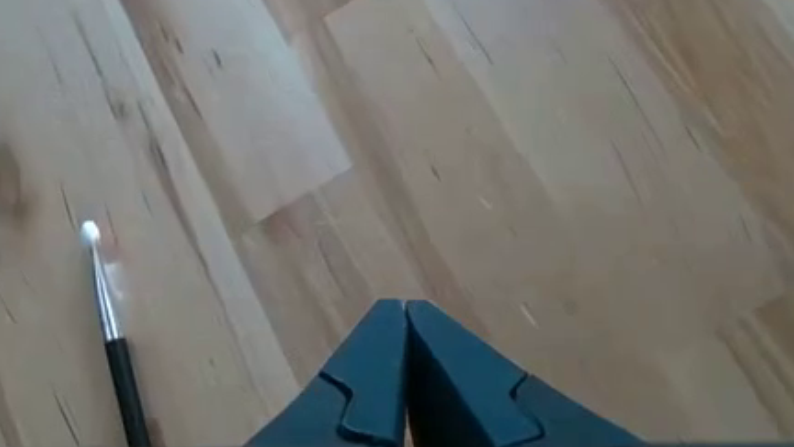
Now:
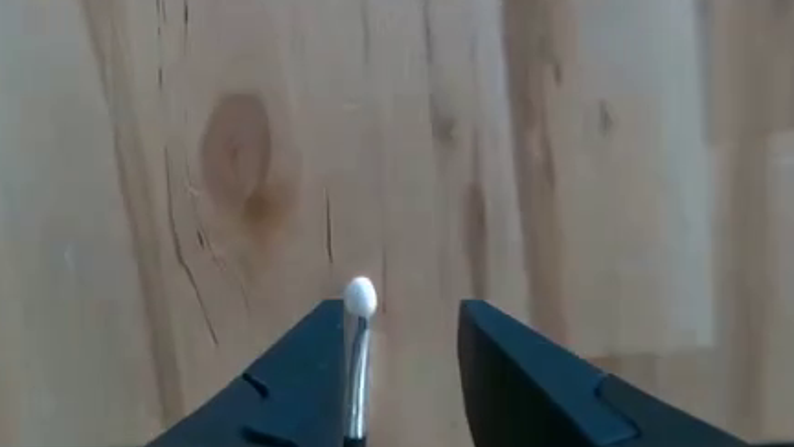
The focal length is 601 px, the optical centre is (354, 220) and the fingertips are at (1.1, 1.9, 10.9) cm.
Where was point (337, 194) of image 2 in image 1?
[65, 178]
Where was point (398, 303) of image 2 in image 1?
[122, 231]
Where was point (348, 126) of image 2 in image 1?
[61, 135]
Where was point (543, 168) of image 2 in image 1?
[189, 105]
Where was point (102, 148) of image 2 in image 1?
out of view
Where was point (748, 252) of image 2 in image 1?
[345, 94]
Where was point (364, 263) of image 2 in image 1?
[92, 213]
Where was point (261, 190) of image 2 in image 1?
[20, 198]
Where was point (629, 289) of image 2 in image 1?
[275, 156]
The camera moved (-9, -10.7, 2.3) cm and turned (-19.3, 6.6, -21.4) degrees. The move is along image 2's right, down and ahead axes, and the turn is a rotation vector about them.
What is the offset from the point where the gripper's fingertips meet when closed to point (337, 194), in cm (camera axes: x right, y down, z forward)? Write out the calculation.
In image 1: (65, 178)
Lens distortion: small
Corrected for the turn = (65, 178) rotated by (19.3, -6.6, 21.4) degrees = (17, -188)
Disparity in y = -188 - 194 = -382 px
Pixels from centre = -188 - 220 = -408 px
Depth = (focal length * move down - pixels from centre * move ahead) / disparity = (601 * (-10.7) - (-408) * 2.3) / (-382) = (-6430.7 - (-938.4)) / (-382) = -5492.3 / (-382) = 14.4 cm
Right of the camera = (x - centre x) * depth / focal length = (337 - 354) * 14.4 / 601 = -0.4 cm
Down from the camera = (y - centre y) * depth / focal length = (194 - 220) * 14.4 / 601 = -0.6 cm
Offset = (right, down, depth) - fingertips = (-0.4, -0.6, 14.4) - (1.1, 1.9, 10.9) = (-1.5, -2.5, 3.5) cm
Between the fingers? no
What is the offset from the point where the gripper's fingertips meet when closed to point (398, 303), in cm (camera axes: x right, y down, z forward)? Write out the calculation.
In image 1: (122, 231)
Lens distortion: small
Corrected for the turn = (122, 231) rotated by (19.3, -6.6, 21.4) degrees = (71, -94)
Disparity in y = -94 - 303 = -397 px
Pixels from centre = -94 - 220 = -314 px
Depth = (focal length * move down - pixels from centre * move ahead) / disparity = (601 * (-10.7) - (-314) * 2.3) / (-397) = (-6430.7 - (-722.2)) / (-397) = -5708.5 / (-397) = 14.4 cm
Right of the camera = (x - centre x) * depth / focal length = (398 - 354) * 14.4 / 601 = 1.1 cm
Down from the camera = (y - centre y) * depth / focal length = (303 - 220) * 14.4 / 601 = 2.0 cm
Offset = (right, down, depth) - fingertips = (1.1, 2.0, 14.4) - (1.1, 1.9, 10.9) = (0.0, 0.1, 3.5) cm
Between the fingers? no
